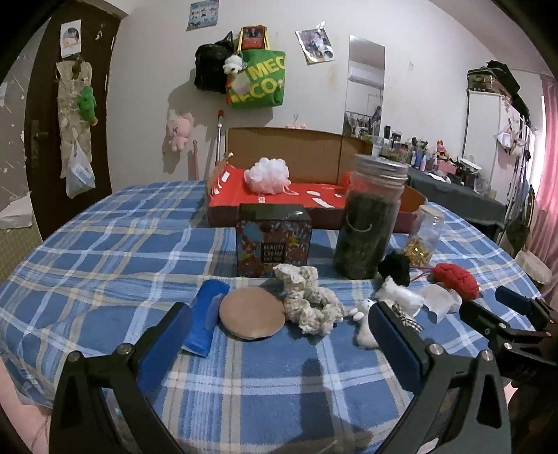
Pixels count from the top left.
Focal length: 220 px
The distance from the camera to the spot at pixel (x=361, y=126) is 127.7 cm.
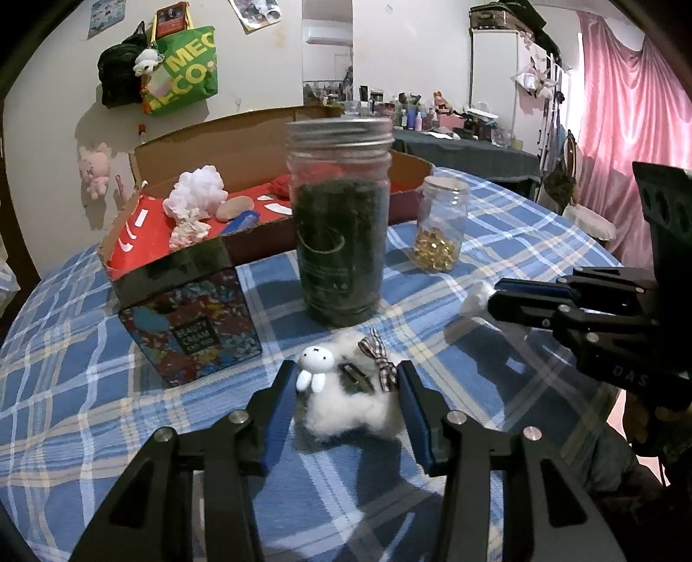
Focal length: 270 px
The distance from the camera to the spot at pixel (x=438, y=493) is 9.3 cm.
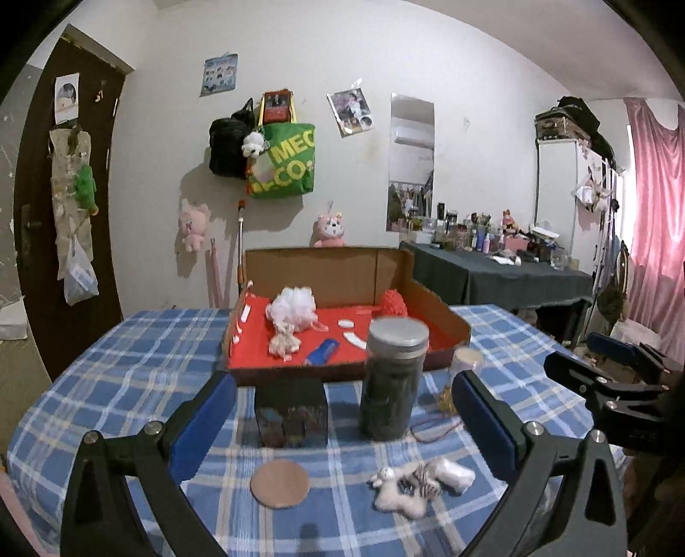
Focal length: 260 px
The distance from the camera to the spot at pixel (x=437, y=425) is 27.0 cm.
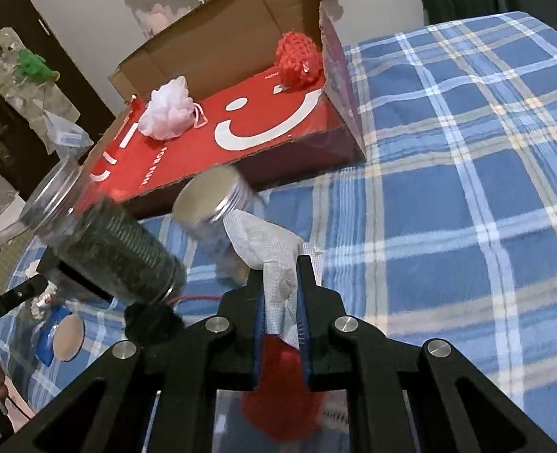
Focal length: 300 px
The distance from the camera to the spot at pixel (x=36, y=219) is 13.5 cm.
